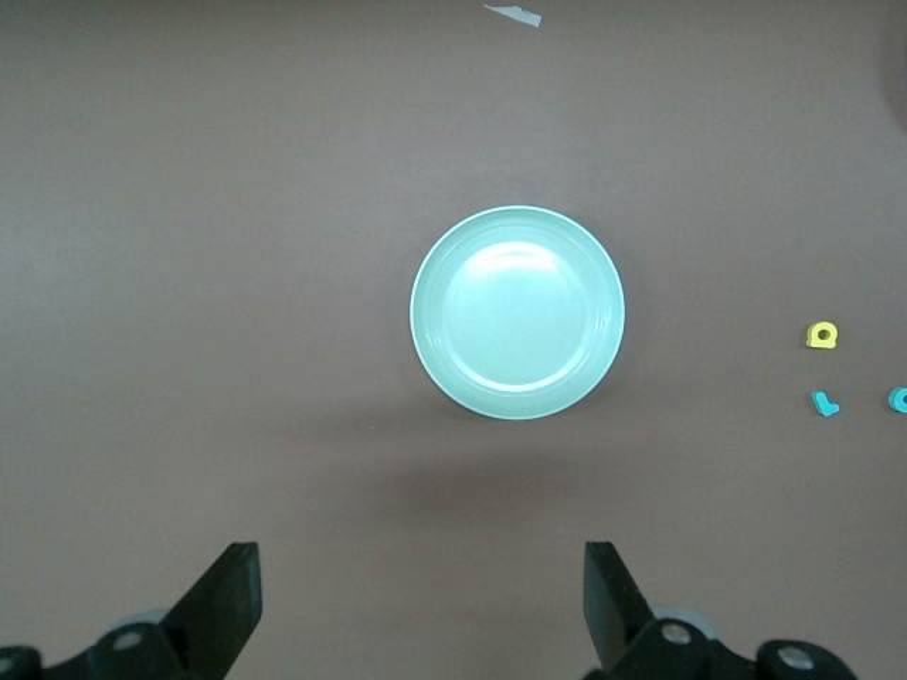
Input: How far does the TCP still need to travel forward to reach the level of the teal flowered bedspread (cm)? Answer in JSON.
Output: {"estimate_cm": null}
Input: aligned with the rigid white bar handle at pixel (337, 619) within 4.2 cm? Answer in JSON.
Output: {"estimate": null}
